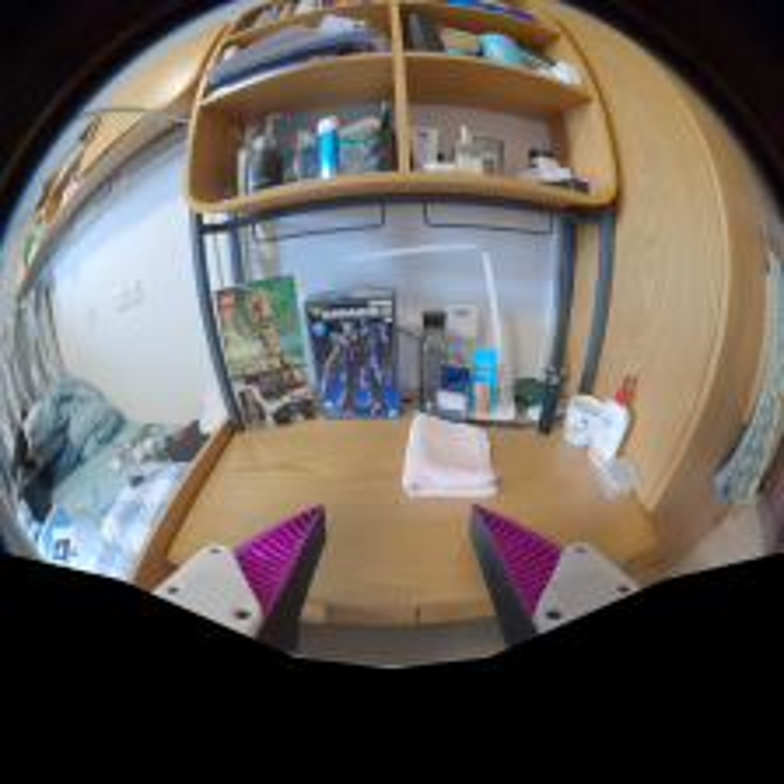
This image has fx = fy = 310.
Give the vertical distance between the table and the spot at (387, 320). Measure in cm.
about 25.7 cm
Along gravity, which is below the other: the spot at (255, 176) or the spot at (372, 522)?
the spot at (372, 522)
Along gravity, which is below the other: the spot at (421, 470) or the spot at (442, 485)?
the spot at (442, 485)
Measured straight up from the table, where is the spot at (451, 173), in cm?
about 54.5 cm
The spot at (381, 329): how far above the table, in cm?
about 23.7 cm
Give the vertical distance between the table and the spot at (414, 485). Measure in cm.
about 2.9 cm
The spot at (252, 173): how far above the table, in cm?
about 60.0 cm
